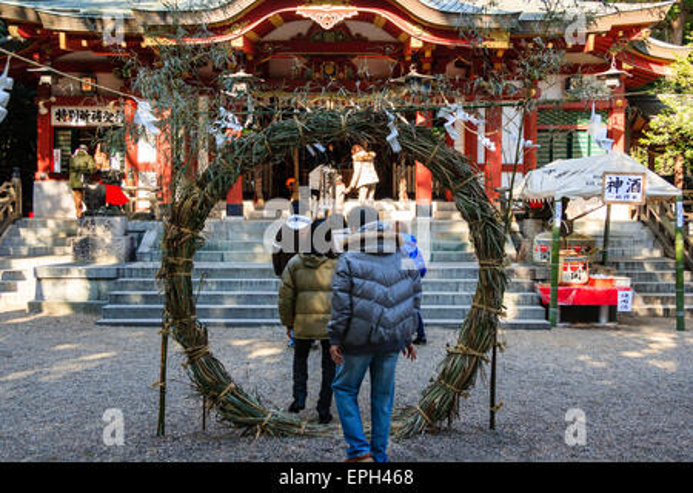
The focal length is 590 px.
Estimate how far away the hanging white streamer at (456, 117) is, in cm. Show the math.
Opposite edges: (450, 138), (482, 119)
Real span ≈ 26.8 cm
Span in the image = √((482 − 450)² + (138 − 119)²) = 37 px
Distance = focal length × real span ÷ span in the image = 590 × 26.8 ÷ 37 = 427.4 cm
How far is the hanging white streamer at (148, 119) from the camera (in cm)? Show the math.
Opposite edges: (147, 101), (147, 132)
Real span ≈ 23.1 cm
Span in the image = 132 − 101 = 31 px
Distance = focal length × real span ÷ span in the image = 590 × 23.1 ÷ 31 = 439.6 cm
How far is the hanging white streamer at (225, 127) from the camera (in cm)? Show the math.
Opposite edges: (219, 106), (237, 137)
Real span ≈ 26.4 cm
Span in the image = √((237 − 219)² + (137 − 106)²) = 36 px
Distance = focal length × real span ÷ span in the image = 590 × 26.4 ÷ 36 = 432.7 cm
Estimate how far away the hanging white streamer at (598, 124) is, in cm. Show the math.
Opposite edges: (591, 110), (612, 149)
Real span ≈ 36.5 cm
Span in the image = √((612 − 591)² + (149 − 110)²) = 44 px
Distance = focal length × real span ÷ span in the image = 590 × 36.5 ÷ 44 = 489.4 cm
